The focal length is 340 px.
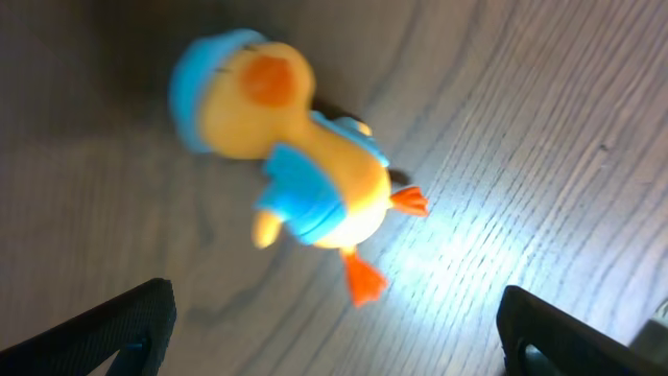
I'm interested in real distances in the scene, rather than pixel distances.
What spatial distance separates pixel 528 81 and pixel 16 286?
289 millimetres

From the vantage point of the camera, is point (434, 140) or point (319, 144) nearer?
point (319, 144)

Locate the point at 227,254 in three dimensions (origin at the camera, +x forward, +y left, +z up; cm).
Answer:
(18.3, 5.6, -3.7)

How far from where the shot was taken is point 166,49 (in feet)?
0.508

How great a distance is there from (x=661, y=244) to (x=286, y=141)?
0.220 meters

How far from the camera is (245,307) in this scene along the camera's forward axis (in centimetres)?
19.2

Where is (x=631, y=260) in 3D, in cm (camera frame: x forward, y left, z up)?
(19.3, -17.3, -4.3)

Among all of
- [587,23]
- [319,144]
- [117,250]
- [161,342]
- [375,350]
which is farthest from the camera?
[375,350]

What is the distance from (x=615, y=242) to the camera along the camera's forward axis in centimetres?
18.9

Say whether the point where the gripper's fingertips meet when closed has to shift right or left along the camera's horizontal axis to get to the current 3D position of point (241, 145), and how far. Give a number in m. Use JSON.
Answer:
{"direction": "left", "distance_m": 0.032}

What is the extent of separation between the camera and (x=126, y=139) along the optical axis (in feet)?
0.541

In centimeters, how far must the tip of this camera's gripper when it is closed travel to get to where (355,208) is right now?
4.1

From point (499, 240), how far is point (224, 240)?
0.150 metres

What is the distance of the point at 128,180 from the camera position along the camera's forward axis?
170 millimetres

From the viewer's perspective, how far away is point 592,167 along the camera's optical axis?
177mm

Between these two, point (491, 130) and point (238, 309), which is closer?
point (491, 130)

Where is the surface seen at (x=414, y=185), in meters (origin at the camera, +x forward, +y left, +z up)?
(0.176, -0.044, 0.001)

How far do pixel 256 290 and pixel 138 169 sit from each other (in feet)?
0.292

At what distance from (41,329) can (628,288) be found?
0.342 metres

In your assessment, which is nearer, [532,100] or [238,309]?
[532,100]

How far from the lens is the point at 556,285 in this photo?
196 mm

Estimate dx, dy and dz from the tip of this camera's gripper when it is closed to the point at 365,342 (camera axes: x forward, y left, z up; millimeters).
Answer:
(107, -21, -58)

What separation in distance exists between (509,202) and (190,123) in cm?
16.1

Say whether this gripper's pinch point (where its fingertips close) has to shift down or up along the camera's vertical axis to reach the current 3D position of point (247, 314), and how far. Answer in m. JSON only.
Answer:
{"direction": "down", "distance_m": 0.039}

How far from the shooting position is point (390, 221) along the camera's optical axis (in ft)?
0.595

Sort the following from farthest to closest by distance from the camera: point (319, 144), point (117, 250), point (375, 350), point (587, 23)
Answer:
point (375, 350) → point (117, 250) → point (587, 23) → point (319, 144)

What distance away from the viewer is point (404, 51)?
15.8 cm
